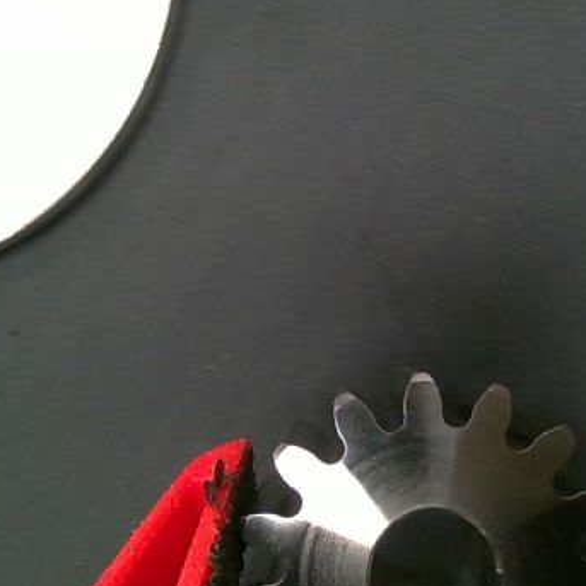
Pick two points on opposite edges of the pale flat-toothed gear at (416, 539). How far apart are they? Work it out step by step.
Physical size ≈ 4.1 cm
Edges: (246, 539), (576, 539)
Size in the image = 576 - 246 = 330 px
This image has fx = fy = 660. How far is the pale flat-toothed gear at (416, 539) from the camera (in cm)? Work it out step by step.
Distance = focal length * physical size / size in the image = 660 * 4.1 / 330 = 8.2 cm
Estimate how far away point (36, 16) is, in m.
0.125
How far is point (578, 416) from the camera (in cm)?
13.7
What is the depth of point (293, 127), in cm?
13.1
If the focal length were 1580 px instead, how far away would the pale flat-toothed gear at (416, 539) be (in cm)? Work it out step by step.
Distance = focal length * physical size / size in the image = 1580 * 4.1 / 330 = 19.6 cm
